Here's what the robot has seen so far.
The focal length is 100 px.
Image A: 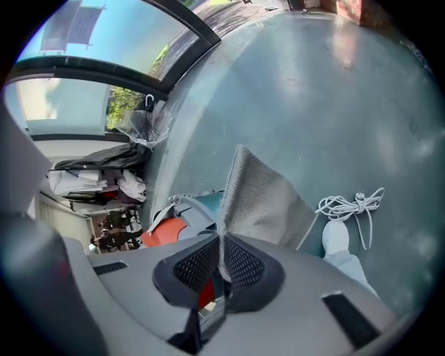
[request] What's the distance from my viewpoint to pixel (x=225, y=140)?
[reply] 526 mm
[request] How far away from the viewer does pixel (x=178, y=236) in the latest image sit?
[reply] 177 mm
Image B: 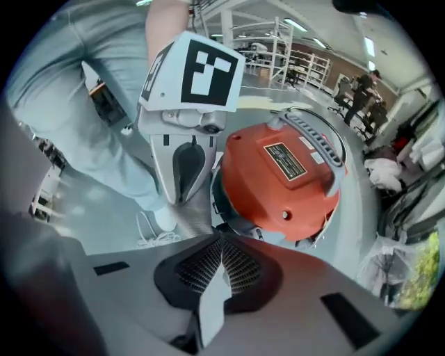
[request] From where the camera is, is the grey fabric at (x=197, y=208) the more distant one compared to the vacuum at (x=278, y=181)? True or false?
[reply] true
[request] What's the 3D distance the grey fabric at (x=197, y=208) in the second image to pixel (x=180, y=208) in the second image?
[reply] 28 mm
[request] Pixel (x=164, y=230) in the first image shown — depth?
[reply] 183 mm
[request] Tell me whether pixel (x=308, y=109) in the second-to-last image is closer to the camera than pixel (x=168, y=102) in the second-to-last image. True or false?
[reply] true
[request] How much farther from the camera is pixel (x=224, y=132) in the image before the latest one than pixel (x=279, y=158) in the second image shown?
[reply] 388 mm
